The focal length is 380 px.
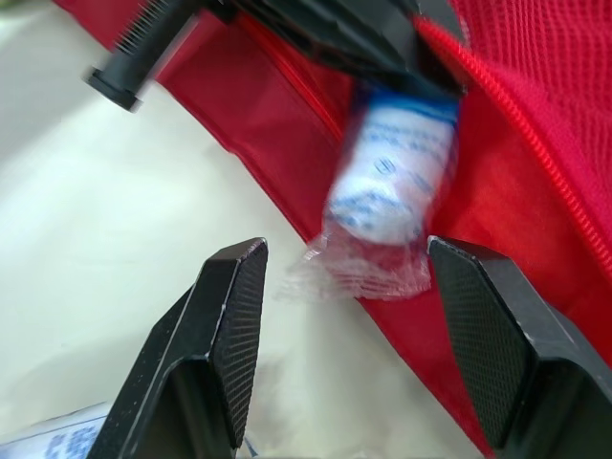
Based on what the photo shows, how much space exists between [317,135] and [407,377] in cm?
8.6

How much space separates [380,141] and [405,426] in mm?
83

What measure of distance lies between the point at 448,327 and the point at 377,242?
0.029 m

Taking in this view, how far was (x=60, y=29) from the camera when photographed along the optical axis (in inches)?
6.86

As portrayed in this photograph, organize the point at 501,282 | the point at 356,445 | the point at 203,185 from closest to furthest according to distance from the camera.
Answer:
the point at 501,282, the point at 356,445, the point at 203,185

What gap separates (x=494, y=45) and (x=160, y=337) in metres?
0.139

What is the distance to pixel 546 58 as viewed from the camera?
0.125 metres

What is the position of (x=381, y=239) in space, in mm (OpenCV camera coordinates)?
(19, 2, 98)

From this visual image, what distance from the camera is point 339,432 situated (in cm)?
11.0

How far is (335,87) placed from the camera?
0.132 m

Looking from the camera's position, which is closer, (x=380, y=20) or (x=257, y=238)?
(x=380, y=20)

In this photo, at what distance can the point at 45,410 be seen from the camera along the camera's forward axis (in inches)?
4.76

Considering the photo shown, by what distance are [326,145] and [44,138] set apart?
0.402ft

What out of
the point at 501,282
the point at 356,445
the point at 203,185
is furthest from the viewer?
the point at 203,185

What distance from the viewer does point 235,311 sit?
7.0cm

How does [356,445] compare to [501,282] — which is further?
[356,445]

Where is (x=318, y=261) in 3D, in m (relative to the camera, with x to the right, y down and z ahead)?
(0.003, 0.009, 0.111)

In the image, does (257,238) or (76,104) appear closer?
(257,238)

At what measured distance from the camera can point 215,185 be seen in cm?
14.0

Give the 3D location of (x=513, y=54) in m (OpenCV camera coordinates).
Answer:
(0.071, -0.061, 0.127)

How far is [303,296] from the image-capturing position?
0.404 ft

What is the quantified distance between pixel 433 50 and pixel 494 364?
74mm

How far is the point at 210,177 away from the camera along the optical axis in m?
0.141
